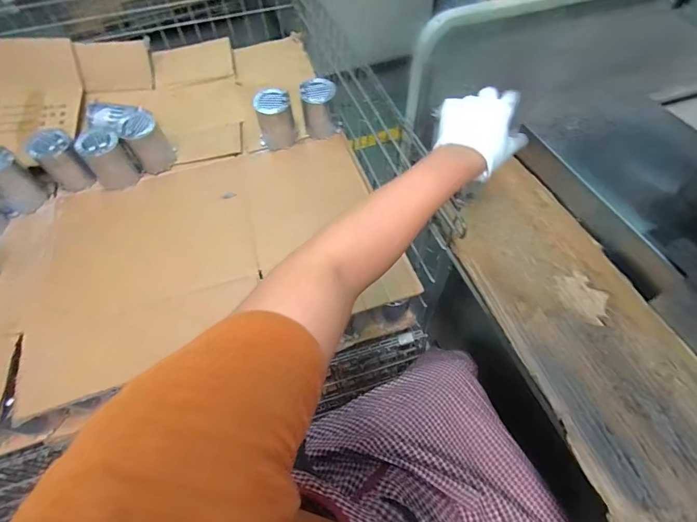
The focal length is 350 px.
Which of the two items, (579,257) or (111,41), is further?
(111,41)

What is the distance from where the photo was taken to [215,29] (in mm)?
1033

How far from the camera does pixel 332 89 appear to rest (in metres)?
0.83

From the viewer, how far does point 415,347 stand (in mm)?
845

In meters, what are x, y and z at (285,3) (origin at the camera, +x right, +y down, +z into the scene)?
(-0.183, -0.748, 1.028)

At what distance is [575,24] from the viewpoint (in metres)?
0.58

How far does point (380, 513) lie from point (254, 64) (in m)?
1.15

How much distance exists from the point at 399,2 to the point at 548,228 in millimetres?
1755

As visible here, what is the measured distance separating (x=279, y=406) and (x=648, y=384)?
0.46 m

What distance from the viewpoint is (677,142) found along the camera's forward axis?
1.942 ft

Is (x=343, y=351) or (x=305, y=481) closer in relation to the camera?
(x=305, y=481)

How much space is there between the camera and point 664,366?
428 millimetres

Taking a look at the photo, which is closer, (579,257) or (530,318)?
(530,318)

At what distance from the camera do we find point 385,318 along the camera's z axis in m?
0.75

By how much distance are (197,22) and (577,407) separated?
1.25 meters

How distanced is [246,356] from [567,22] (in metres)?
0.72

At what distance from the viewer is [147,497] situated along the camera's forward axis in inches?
5.11

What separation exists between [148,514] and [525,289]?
487 mm

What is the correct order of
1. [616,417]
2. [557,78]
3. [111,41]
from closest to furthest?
1. [616,417]
2. [557,78]
3. [111,41]

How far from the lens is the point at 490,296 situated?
48.4cm

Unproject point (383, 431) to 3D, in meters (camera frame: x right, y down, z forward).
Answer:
(0.049, 0.241, 0.500)

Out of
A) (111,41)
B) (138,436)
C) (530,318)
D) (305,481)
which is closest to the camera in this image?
(138,436)

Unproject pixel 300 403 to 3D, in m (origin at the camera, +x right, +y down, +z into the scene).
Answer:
(-0.028, 0.083, 0.206)
